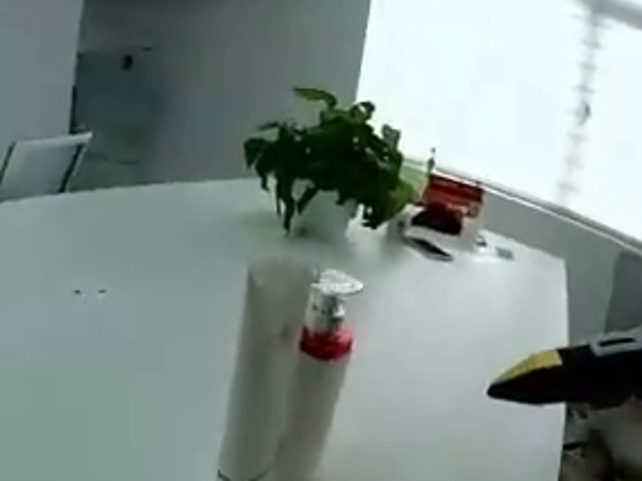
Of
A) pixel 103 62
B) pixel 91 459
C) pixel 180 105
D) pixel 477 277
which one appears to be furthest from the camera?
pixel 103 62

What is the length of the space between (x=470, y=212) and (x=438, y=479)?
140.6cm

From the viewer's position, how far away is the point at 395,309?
0.775 m

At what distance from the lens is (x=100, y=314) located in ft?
1.772

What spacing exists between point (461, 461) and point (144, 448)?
299mm

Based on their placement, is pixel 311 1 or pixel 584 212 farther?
pixel 311 1

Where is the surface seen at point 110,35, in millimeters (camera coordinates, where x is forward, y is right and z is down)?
(3321, -1557, -1714)

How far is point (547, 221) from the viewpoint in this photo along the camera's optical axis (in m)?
2.247

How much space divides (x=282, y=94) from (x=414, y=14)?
0.924 m

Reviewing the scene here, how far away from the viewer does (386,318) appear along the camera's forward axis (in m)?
0.725

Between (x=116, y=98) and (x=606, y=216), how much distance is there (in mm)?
3348

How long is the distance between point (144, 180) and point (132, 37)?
44.90 inches

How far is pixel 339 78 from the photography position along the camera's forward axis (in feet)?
8.681

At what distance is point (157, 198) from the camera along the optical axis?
3.949ft

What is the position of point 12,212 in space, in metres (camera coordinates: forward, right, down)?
(0.895, -0.662, -0.090)

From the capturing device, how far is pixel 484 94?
7.719ft

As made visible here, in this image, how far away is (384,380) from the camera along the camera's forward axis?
540mm

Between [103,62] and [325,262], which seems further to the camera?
[103,62]

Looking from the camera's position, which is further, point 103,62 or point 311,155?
point 103,62

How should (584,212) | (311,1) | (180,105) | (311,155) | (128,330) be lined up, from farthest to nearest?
(180,105), (311,1), (584,212), (311,155), (128,330)

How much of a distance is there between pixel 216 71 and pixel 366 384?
284.5 cm

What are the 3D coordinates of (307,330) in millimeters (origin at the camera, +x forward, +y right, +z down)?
(314, -9, 59)

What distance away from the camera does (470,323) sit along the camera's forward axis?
0.796 metres
